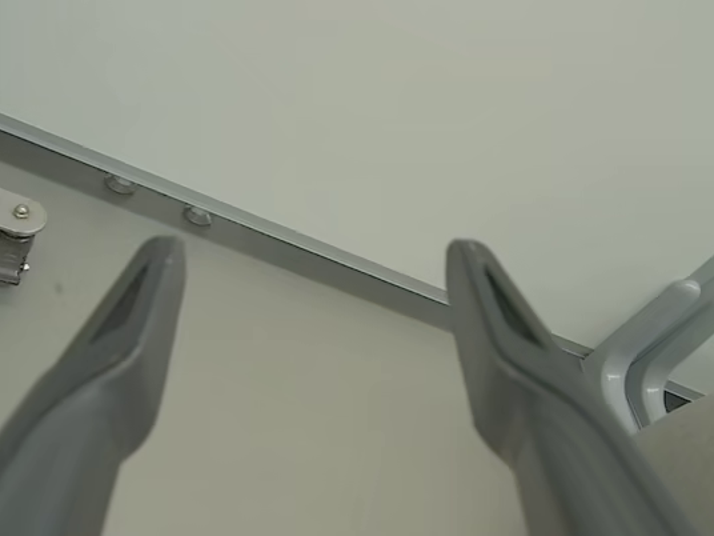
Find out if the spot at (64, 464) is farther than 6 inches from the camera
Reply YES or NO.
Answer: NO
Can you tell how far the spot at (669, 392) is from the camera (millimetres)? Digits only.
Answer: 1007
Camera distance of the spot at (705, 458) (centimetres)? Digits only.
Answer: 60.0
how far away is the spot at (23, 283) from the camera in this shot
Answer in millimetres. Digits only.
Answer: 665
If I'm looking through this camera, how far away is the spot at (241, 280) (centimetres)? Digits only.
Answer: 83.2
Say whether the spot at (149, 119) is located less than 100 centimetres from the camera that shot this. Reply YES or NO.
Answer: YES
